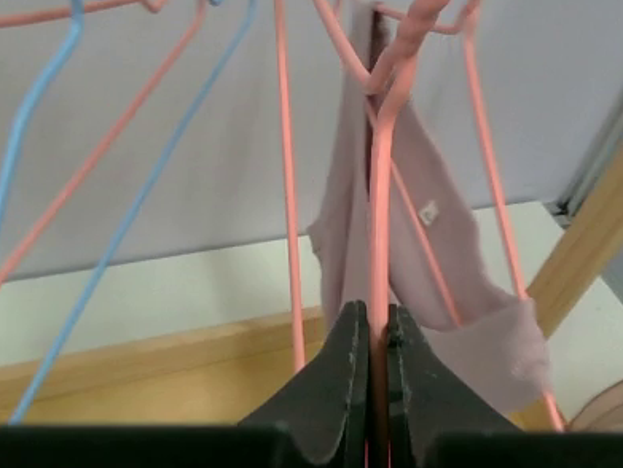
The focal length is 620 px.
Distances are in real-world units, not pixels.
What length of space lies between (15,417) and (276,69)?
41.3 centimetres

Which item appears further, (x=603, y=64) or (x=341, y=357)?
(x=603, y=64)

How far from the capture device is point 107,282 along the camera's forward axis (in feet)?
2.446

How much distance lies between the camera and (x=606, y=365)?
2.484 ft

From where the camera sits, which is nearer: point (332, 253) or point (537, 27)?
point (332, 253)

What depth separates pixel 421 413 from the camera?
81 mm

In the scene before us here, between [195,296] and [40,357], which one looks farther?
[195,296]

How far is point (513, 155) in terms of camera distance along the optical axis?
2.885ft

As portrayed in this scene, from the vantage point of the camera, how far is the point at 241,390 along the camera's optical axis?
66.4 centimetres

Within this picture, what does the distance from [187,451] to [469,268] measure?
11.95 inches

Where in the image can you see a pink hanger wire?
(384, 171)

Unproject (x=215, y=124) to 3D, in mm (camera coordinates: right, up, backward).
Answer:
(-97, 114, -667)

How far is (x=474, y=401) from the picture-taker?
0.281ft

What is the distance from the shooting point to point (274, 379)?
26.72 inches

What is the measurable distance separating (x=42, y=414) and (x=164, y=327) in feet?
0.487

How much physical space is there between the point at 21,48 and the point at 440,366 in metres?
0.542

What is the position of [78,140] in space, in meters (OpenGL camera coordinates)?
(-0.221, 0.089, -0.628)

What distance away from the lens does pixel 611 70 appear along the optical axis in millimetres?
815
